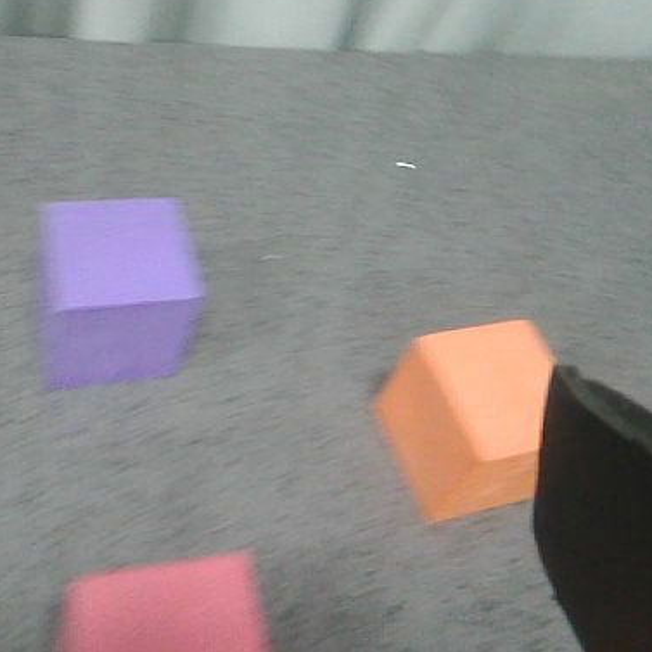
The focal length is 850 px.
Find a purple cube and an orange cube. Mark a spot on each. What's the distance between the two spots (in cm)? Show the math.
Purple cube: at (123, 289), depth ~ 35.7 cm
Orange cube: at (460, 402), depth ~ 35.4 cm
Offset across the image ~ 14.9 cm
Depth offset = 35.7 - 35.4 = 0.3 cm
Total distance = sqrt(offset across the image**2 + depth offset**2) = sqrt(14.9**2 + 0.3**2) = 14.9 cm
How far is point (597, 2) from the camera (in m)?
0.682
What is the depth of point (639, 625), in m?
0.082
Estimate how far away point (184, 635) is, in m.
0.269
